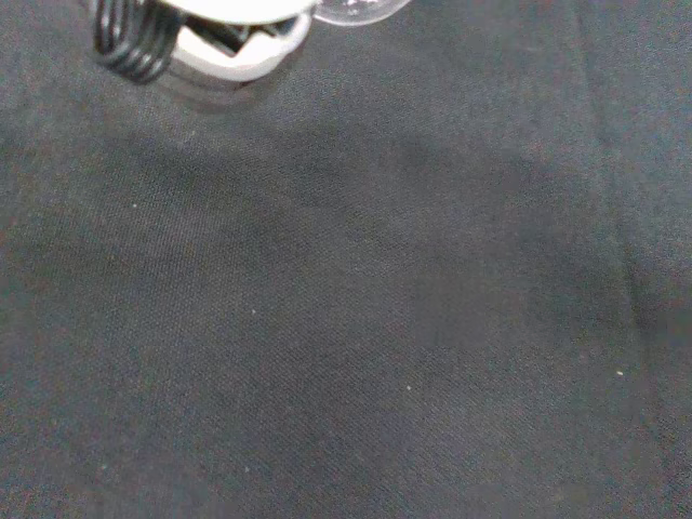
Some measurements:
Q: Next, the distance between pixel (93,150) and pixel (409,250). (Unit: cm) Leave out the unit.
A: 8.3
Q: Is pixel (409,250) more distant from the camera than 30 centimetres? Answer yes or no.
A: no
Q: How far away from the viewer does pixel (394,122) sit, in cm? Leave out the unit.
A: 18.7
Q: distance from camera to pixel (77,424), in cm? Leave out the unit.
A: 13.6
Q: Please give distance of pixel (77,424) from pixel (92,475). (Unit: cm) Leave out the unit.
A: 1.1
Q: At what distance from the camera does pixel (140,369) appear, in cm? Leave out the unit.
A: 14.3
Q: Distance between pixel (430,178) and pixel (394,122) please
(Unit: cm) Leave out the unit.
A: 2.1
